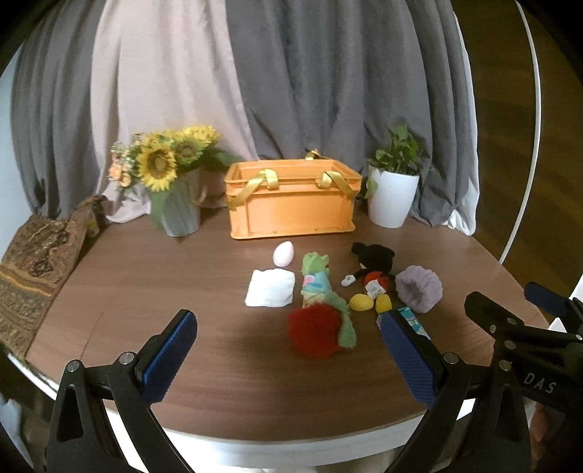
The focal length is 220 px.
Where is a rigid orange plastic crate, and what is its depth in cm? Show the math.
Location: (289, 202)
Endpoints: (227, 202), (358, 192)
Size in the image = sqrt((358 - 227)^2 + (202 - 192)^2) = 131 px
True size: about 27.6 cm
Distance = focal length * true size / size in the image = 220 * 27.6 / 131 = 46.4 cm
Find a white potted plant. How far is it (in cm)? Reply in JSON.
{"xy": [394, 189], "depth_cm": 48.6}
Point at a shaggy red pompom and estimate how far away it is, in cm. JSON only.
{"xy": [315, 333], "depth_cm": 24.6}
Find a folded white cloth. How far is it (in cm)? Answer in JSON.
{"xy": [270, 288], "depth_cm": 36.5}
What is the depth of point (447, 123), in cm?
40.6
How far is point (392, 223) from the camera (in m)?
0.547
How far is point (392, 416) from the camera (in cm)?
18.4
